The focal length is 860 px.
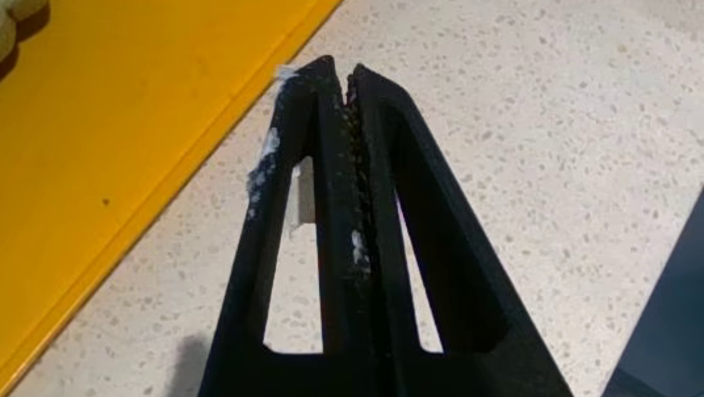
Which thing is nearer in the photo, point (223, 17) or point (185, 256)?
point (185, 256)

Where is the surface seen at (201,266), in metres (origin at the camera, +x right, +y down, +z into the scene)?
(-0.064, 0.028, 0.360)

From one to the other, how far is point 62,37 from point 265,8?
0.10m

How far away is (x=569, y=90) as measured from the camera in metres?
0.42

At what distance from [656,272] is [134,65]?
0.25 metres

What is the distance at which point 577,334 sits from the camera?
36.6 cm

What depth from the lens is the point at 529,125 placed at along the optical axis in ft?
1.34

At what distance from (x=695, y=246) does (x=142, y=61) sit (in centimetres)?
61.4

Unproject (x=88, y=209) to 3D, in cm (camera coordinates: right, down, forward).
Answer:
(-11.5, 0.4, 36.4)

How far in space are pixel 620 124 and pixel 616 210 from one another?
4.6 centimetres

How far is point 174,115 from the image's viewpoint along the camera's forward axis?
15.28 inches

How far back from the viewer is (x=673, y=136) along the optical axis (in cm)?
41.3

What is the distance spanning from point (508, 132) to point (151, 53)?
0.562 feet

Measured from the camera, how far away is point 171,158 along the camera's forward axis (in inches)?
14.90

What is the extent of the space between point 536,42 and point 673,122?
2.86 inches

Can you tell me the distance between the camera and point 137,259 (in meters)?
0.36

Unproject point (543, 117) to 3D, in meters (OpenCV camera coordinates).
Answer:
(0.087, -0.039, 0.410)

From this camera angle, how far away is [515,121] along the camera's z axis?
0.41m

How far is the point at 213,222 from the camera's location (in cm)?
36.8
